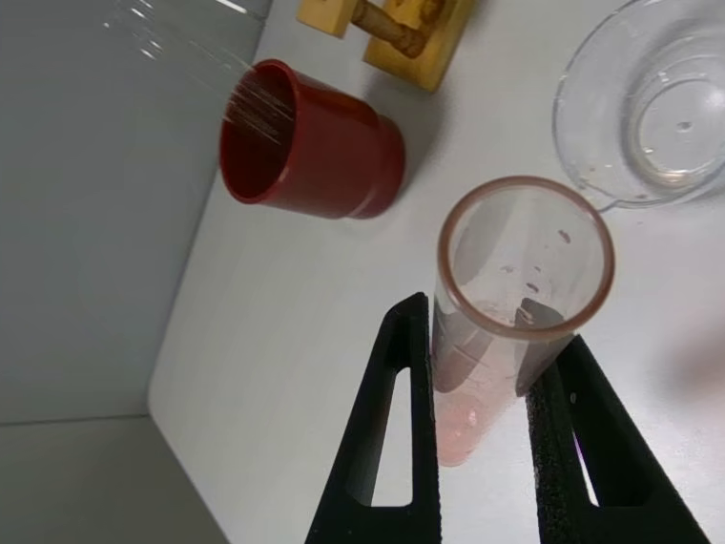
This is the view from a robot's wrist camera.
[request] How long is the red cup at (x=312, y=149) at its longest point in metres?
[reply] ~0.113 meters
[request] Ignore everything else; how wide is the red cup at (x=312, y=149) in metres?
[reply] ~0.073 meters
[request] camera to the red cup at (x=312, y=149) distance pls
Give it in metres.
[reply] ~0.337 meters
